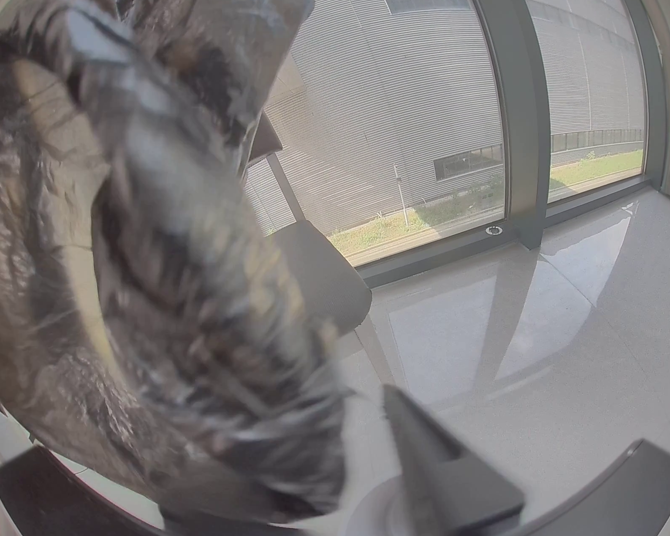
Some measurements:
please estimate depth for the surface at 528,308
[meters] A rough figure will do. Depth: 0.53 m.
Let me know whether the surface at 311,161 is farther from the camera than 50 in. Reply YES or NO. NO
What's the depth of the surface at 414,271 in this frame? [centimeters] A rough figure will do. Looks like 83 cm.
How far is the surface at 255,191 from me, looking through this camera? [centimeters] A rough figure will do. The surface at 255,191 sits about 68 cm away.
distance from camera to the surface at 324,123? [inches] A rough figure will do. Depth: 24 in.
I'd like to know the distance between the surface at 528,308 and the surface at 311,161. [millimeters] Roughly 834 mm.
